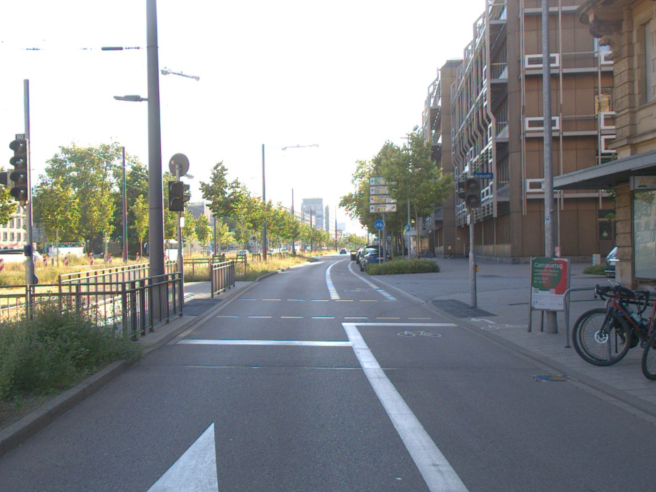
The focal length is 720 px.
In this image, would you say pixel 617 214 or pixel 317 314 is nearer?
pixel 317 314

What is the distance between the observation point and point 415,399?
24.3 ft

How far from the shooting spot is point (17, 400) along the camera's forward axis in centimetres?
671

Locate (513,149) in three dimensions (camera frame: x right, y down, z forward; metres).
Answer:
(13.07, -6.45, 50.86)

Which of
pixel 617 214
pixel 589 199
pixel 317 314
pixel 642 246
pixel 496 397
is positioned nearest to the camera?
pixel 496 397

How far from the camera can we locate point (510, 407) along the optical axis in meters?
7.04

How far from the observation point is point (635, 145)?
21571 millimetres

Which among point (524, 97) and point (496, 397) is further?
point (524, 97)

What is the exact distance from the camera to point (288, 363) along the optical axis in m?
9.44

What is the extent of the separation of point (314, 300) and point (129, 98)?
25.9 ft

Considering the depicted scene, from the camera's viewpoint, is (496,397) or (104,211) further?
(104,211)

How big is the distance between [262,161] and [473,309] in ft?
146

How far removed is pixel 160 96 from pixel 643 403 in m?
11.5

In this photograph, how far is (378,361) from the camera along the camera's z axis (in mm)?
9617

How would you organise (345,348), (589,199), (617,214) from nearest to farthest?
(345,348), (617,214), (589,199)

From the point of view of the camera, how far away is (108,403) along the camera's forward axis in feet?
23.0

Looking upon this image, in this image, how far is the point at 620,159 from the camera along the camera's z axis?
61.1ft

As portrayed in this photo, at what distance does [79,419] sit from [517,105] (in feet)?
158

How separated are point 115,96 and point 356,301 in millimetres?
8463

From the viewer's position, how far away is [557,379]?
8550 mm

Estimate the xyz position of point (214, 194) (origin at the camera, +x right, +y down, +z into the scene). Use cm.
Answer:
(-539, -234, 3401)

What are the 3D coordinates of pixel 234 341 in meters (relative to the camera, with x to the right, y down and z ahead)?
(-1.50, 1.47, 11.49)

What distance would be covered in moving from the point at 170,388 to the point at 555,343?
6299 millimetres
